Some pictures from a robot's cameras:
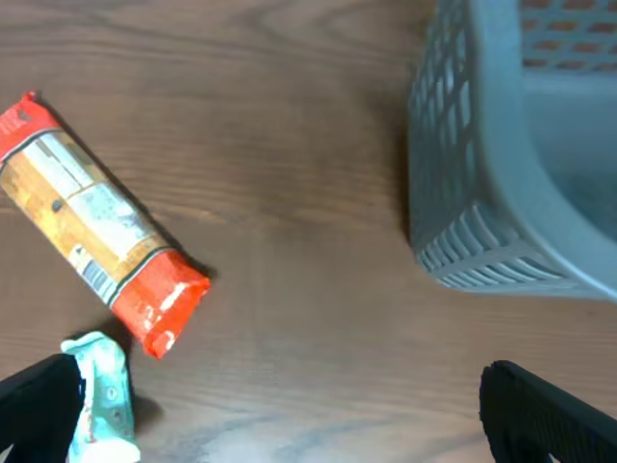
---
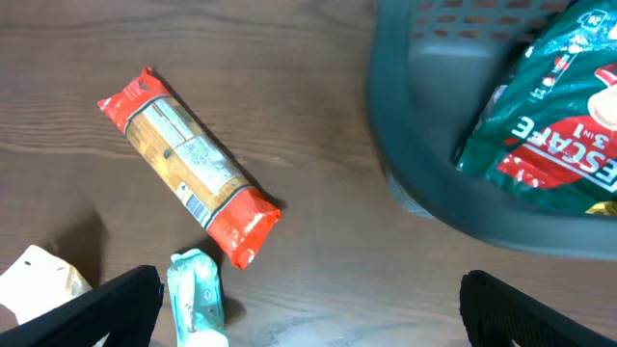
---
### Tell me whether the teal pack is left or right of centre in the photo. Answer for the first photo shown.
left

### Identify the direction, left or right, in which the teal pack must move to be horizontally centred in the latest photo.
left

